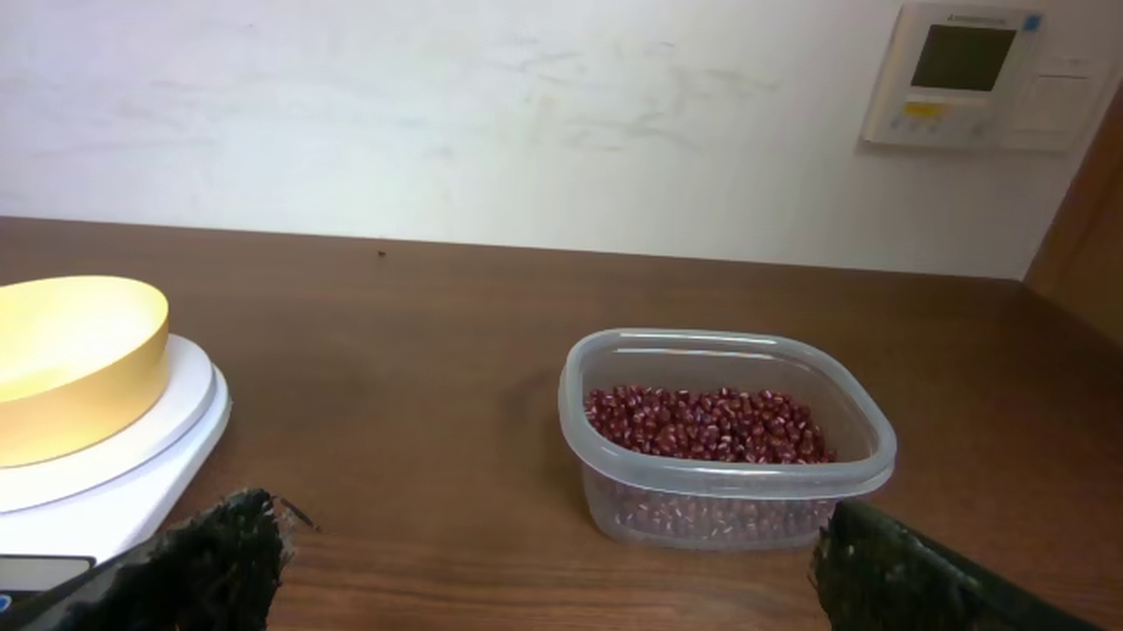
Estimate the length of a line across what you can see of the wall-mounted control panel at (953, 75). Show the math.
True size ≈ 13.7 cm
Edges: (882, 71), (1025, 81)
Size in the image = √((1025 - 882)² + (81 - 71)²) = 143 px
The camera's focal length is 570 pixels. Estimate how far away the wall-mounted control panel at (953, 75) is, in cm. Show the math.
Distance = focal length × true size / size in the image = 570 × 13.7 / 143 = 54.6 cm
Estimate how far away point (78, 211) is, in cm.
60.1
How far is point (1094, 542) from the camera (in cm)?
32.1
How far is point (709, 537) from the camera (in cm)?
28.0
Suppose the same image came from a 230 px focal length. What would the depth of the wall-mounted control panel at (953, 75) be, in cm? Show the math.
Distance = focal length × true size / size in the image = 230 × 13.7 / 143 = 22.0 cm
